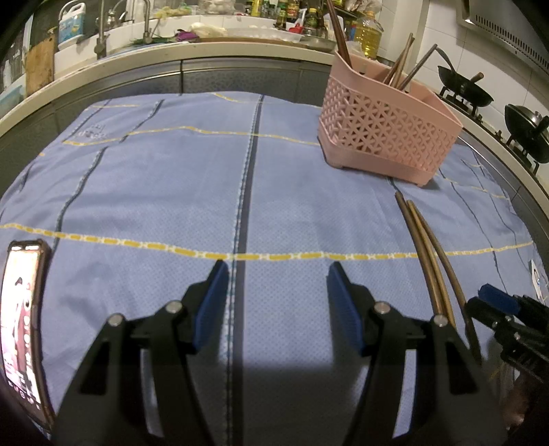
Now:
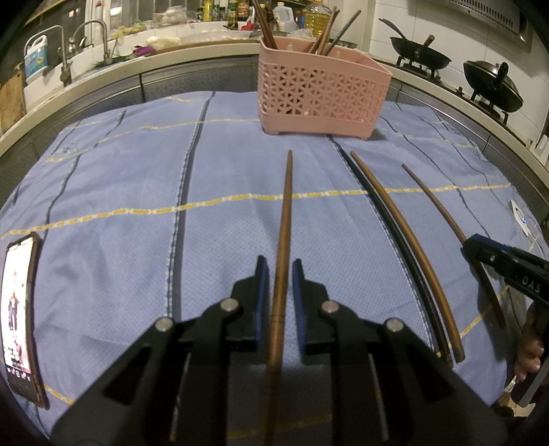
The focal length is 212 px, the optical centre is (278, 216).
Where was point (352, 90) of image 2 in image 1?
[426, 137]
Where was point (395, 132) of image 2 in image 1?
[444, 178]
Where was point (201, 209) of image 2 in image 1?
[264, 265]
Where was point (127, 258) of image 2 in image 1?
hidden
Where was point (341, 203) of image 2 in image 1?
[405, 269]
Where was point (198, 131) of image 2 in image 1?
[253, 148]
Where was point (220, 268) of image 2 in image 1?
[289, 344]
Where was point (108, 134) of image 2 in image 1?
[140, 125]
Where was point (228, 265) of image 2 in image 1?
[297, 340]
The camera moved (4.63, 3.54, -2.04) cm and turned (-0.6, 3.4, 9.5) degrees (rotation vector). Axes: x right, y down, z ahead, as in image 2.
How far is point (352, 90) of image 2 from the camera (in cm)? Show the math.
Match in image 1: (426, 137)
Lens distortion: too large to triangulate
Depth ≈ 20.7 cm
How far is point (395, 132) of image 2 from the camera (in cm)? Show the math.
Match in image 1: (444, 178)
Lens distortion: too large to triangulate
Depth ≈ 30.9 cm
